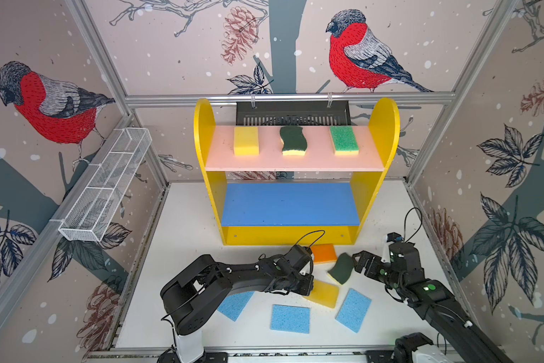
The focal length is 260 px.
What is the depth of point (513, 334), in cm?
73.5
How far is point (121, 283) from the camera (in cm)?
94.5
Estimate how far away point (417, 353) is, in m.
0.625
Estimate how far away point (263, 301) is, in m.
0.870
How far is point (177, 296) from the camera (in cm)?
48.6
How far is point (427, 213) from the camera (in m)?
1.150
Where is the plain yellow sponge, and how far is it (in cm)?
(246, 140), 73.5 cm
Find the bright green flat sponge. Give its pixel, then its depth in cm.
(343, 138), 75.2 cm
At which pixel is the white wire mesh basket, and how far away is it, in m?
(92, 211), 0.726 m
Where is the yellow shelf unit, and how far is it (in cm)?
(244, 213), 93.2 cm
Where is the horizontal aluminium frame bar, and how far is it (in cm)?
(128, 97), 93.5 cm
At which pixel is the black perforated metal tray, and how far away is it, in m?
(306, 113), 1.086 m
